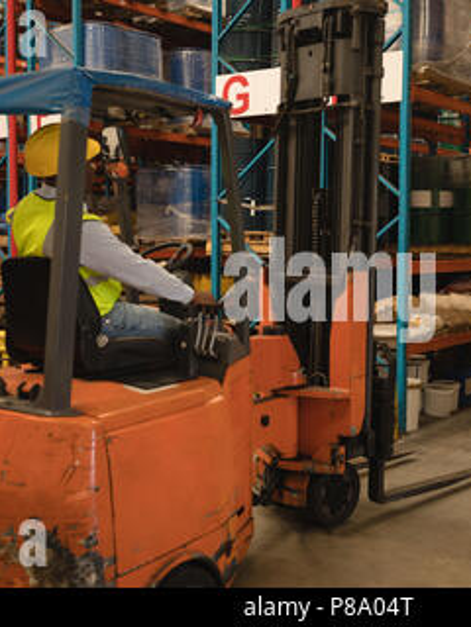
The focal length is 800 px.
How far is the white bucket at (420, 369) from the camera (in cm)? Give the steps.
Edge pixels: (424, 355), (424, 383)
Physical size ≈ 27.9 cm
Apparent size = 383 - 355 = 28 px
Depth = focal length · physical size / apparent size = 800 · 27.9 / 28 = 797.1 cm
